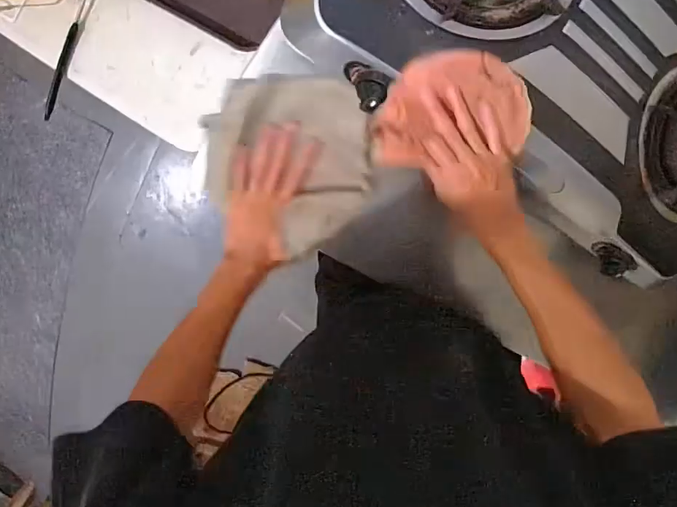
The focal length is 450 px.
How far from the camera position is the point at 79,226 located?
1.36m

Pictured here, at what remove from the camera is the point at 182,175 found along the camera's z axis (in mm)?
1335

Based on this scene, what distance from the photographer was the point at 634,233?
0.51 metres

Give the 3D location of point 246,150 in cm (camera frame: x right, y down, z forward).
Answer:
(-11.4, -12.1, 52.4)

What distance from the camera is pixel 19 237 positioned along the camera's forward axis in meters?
1.39

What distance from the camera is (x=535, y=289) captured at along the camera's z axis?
0.43 m

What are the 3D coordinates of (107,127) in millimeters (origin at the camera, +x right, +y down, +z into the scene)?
(-757, -384, 1260)

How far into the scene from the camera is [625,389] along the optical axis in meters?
0.31

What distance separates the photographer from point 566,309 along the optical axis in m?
0.39

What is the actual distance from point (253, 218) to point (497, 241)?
0.29m

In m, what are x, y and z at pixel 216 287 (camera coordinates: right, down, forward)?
(-0.141, 0.039, 0.502)

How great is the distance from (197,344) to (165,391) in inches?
2.52

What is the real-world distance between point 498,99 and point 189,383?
0.45 m

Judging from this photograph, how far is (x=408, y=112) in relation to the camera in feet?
1.48

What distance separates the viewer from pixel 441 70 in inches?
17.02
